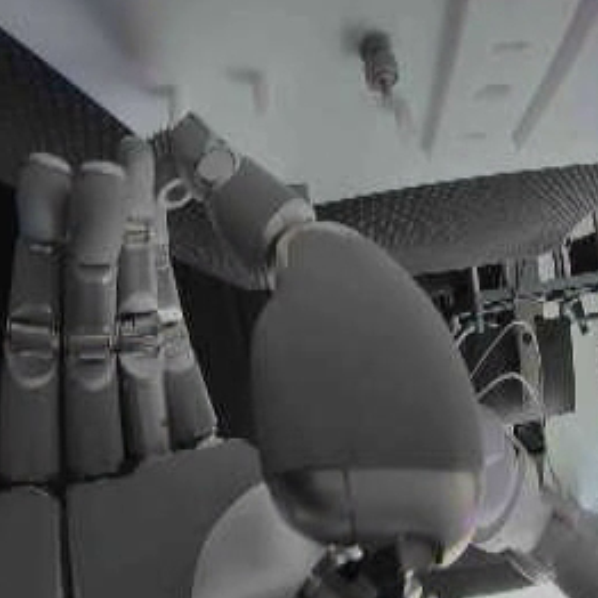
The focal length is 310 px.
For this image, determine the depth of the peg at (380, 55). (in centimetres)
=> approx. 10.5 centimetres
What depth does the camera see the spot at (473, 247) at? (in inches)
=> approx. 18.0 inches
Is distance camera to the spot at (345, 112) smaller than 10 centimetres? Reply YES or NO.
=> NO
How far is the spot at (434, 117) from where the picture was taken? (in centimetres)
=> approx. 15.4 centimetres
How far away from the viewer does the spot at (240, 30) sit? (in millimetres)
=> approx. 98 millimetres
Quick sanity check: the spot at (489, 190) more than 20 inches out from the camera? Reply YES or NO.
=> NO
